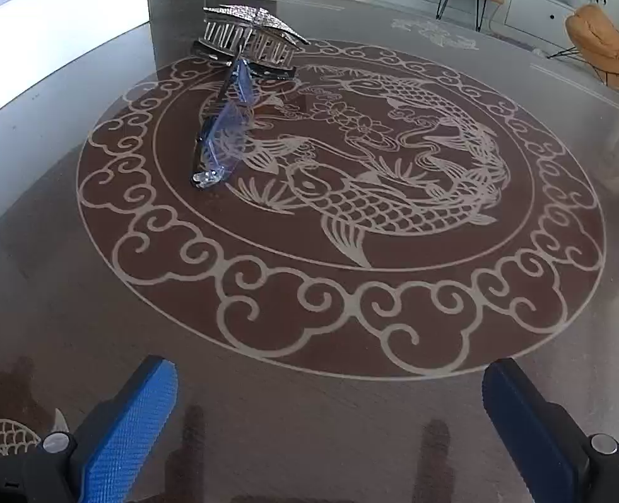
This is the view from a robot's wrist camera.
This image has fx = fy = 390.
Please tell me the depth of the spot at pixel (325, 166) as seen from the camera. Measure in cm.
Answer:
21.6 cm from the camera.
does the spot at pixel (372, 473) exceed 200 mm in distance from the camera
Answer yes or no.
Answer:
No.
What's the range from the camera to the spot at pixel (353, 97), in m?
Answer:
I'd say 0.274 m.
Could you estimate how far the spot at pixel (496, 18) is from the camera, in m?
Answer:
2.052 m, roughly.
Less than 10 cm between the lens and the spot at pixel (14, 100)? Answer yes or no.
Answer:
No.
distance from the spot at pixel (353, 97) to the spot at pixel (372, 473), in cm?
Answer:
I'd say 24.9 cm.
